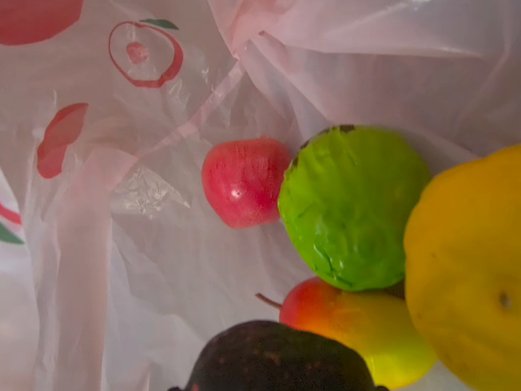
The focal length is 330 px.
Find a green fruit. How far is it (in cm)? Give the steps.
Location: (357, 177)
Opposite edges: (328, 282), (371, 127)
Size in pixels = sqrt((371 - 328)^2 + (282 - 127)^2) = 161 px
Real size: about 7.0 cm
Distance = focal length * real size / size in pixels = 330 * 7.0 / 161 = 14.3 cm
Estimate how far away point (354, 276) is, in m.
0.151
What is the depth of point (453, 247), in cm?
10.2
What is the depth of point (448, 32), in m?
0.149
